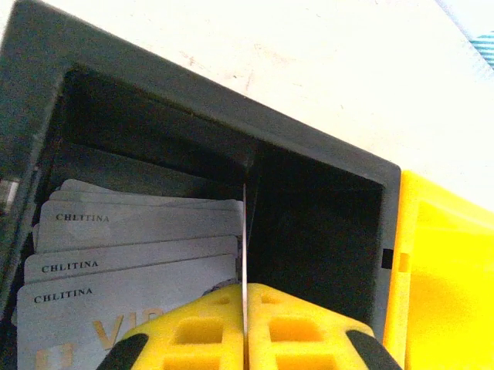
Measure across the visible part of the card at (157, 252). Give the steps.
Physical size ≈ 8.4 cm
Edge pixels: (24, 269), (237, 242)
Size in pixels = √((237 − 24)² + (269 − 242)²) = 215 px
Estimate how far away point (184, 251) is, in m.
0.13
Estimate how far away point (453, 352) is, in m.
0.18
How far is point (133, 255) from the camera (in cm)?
12.1
